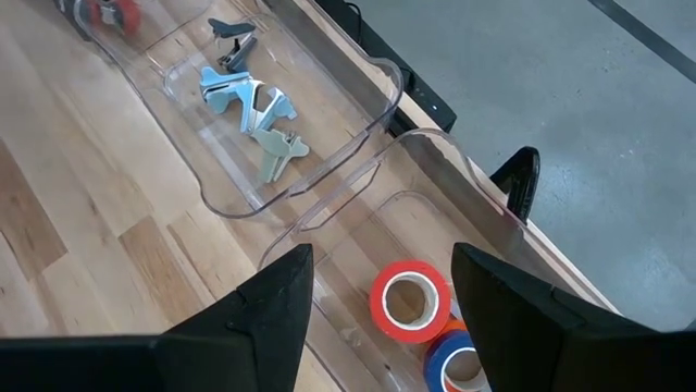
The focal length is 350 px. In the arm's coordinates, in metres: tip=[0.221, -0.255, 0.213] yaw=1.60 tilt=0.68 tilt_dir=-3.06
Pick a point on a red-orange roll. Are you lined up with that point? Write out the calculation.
Red-orange roll: pixel (410, 299)
Spot straight below the gripper: (378, 290)
Offset right in the picture: about 0.029 m
Offset up in the picture: about -0.005 m
Picture right, in the arm's axes = (cos(yaw), sin(yaw)) = (cos(1.60), sin(1.60)) = (-0.029, 1.000)
Picture up, in the arm's axes = (-sin(yaw), cos(yaw)) = (-1.000, -0.029)
Move = offset right * picture right + offset up * picture up = 0.029 * (-0.029, 1.000) + (-0.005) * (-1.000, -0.029) = (0.004, 0.029) m
New position = tip + move = (0.221, -0.255) + (0.004, 0.029) = (0.225, -0.226) m
Length of the move = sqrt(0.004^2 + 0.029^2) = 0.029 m
Lined up (within 0.02 m)? 0.029 >= 0.02, so no
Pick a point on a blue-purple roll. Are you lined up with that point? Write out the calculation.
Blue-purple roll: pixel (462, 365)
Spot straight below the gripper: (378, 290)
Offset right in the picture: about 0.068 m
Offset up in the picture: about -0.057 m
Picture right, in the arm's axes = (cos(yaw), sin(yaw)) = (cos(1.60), sin(1.60)) = (-0.029, 1.000)
Picture up, in the arm's axes = (-sin(yaw), cos(yaw)) = (-1.000, -0.029)
Move = offset right * picture right + offset up * picture up = 0.068 * (-0.029, 1.000) + (-0.057) * (-1.000, -0.029) = (0.055, 0.070) m
New position = tip + move = (0.221, -0.255) + (0.055, 0.070) = (0.276, -0.185) m
Length of the move = sqrt(0.055^2 + 0.070^2) = 0.089 m
Lined up (within 0.02 m)? 0.089 >= 0.02, so no
